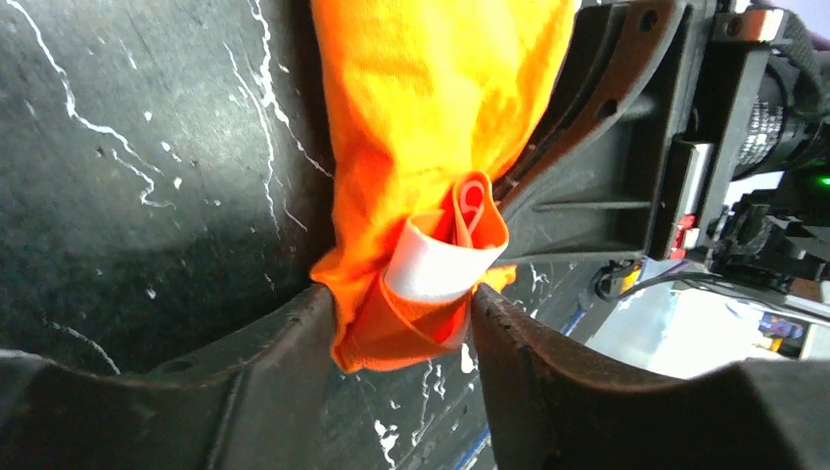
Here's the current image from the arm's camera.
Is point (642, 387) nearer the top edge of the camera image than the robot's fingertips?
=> no
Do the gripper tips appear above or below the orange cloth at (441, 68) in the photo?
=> below
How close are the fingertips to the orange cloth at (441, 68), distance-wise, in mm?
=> 74 millimetres
